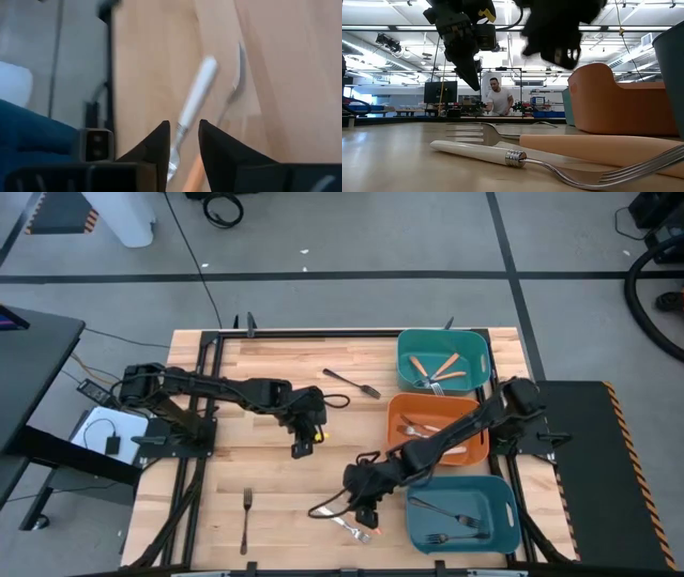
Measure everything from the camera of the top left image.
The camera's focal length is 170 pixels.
Is the white-handled fork seen at (x=196, y=94) inside 20 centimetres of the manipulator's finger tips? Yes
